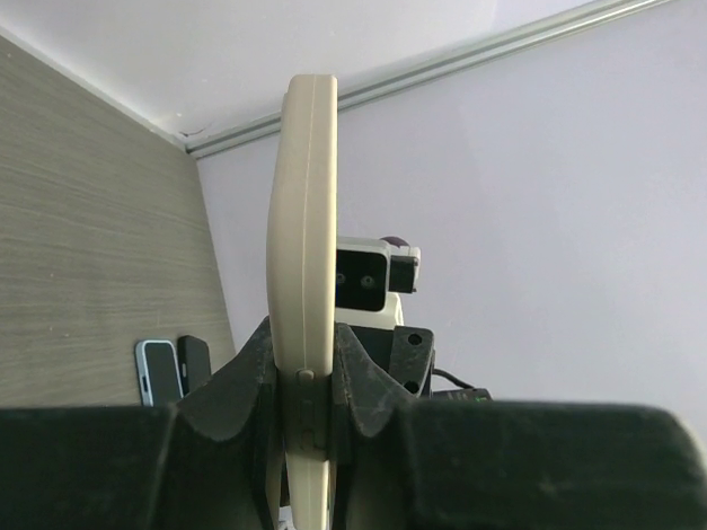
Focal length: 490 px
What's the range from the camera to point x=546, y=395? (in cm)
Answer:
Approx. 82 cm.
How far off is point x=295, y=166 from whoever took this picture? (in cm)
Answer:
Approx. 10 cm.
Is point x=81, y=432 at less than 1 cm from the camera? True or false?
Answer:
False.
How far does point x=265, y=422 lie from the point of view of this shot? (in cm)
Answer:
Approx. 8 cm.
Can you tell me which is farther away, point x=102, y=123 or point x=229, y=330?
Answer:
Point x=229, y=330.
